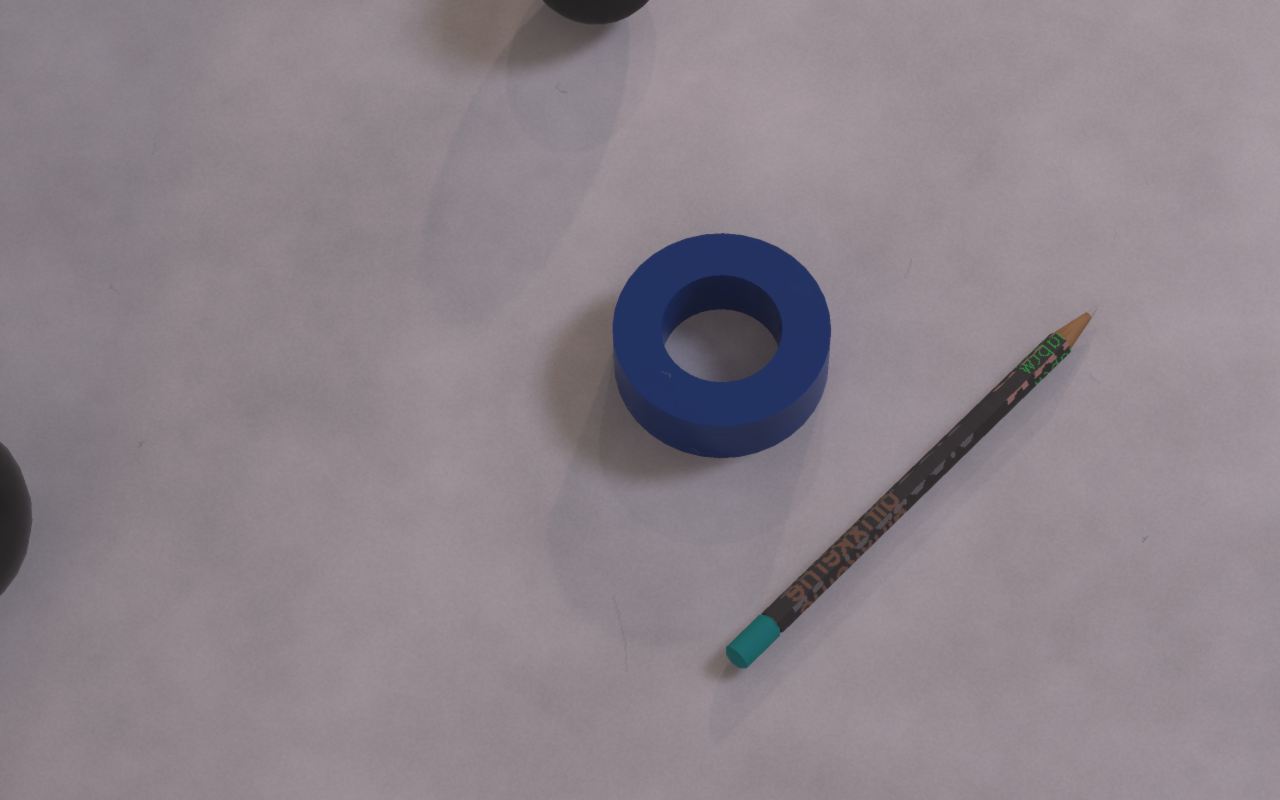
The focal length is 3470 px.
[request] What's the distance from my viewpoint to point (269, 183), in mm? Number only.
[reply] 959
[request] How far back from the lens is the pencil at (904, 494), in mm? Number only.
[reply] 905
[request] Checking: how far is point (181, 478) from the pencil at (904, 494), in mm? Number only.
[reply] 191
[request] Tell me the distance from the camera to point (90, 712). [mm] Number only.
[reply] 888
[request] In the actual world, point (346, 462) is how far from point (800, 337), in mm? Number only.
[reply] 124
[request] Estimate the real-world distance between point (90, 712) and point (247, 515). [mm] Number only.
[reply] 67
[request] Range to point (670, 274), in mm? Number only.
[reply] 922
[request] What's the distance from my viewpoint to point (247, 515), in mm? Number only.
[reply] 913
